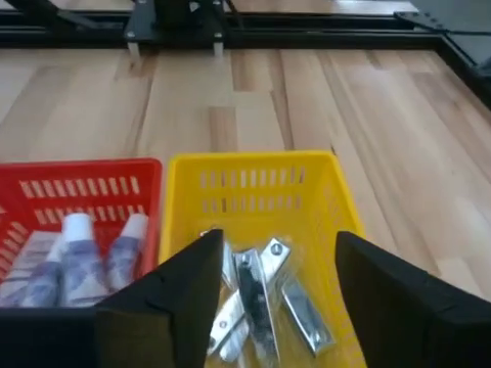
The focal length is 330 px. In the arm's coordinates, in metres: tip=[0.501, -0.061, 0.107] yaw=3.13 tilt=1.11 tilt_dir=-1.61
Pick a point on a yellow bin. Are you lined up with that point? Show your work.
Yellow bin: at (250, 159)
Going straight down, the gripper lands at: (265, 350)
Offset right in the picture ≈ -0.011 m
Offset up in the picture ≈ 0.107 m
Picture right, in the arm's axes = (cos(yaw), sin(yaw)) = (cos(3.13), sin(3.13)) = (-1.000, 0.012)
Picture up, in the arm's axes = (-sin(yaw), cos(yaw)) = (-0.012, -1.000)
Move = offset right × picture right + offset up × picture up = -0.011 × (-1.000, 0.012) + 0.107 × (-0.012, -1.000) = (0.010, -0.107) m
Target = tip + move = (0.501, -0.061) + (0.010, -0.107) = (0.511, -0.168) m
Distance to move = √(0.010² + (-0.107)²) = 0.107 m
Lined up (within 0.02 m)? 0.107 ≥ 0.02, so no
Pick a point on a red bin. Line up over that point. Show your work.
Red bin: at (64, 167)
Going straight down, the gripper lands at: (265, 350)
Offset right in the picture ≈ -0.130 m
Offset up in the picture ≈ 0.092 m
Picture right, in the arm's axes = (cos(yaw), sin(yaw)) = (cos(3.13), sin(3.13)) = (-1.000, 0.012)
Picture up, in the arm's axes = (-sin(yaw), cos(yaw)) = (-0.012, -1.000)
Move = offset right × picture right + offset up × picture up = -0.130 × (-1.000, 0.012) + 0.092 × (-0.012, -1.000) = (0.129, -0.094) m
Target = tip + move = (0.501, -0.061) + (0.129, -0.094) = (0.630, -0.155) m
Distance to move = √(0.129² + (-0.094)²) = 0.160 m
Lined up before moving (within 0.02 m)? 0.160 ≥ 0.02, so no
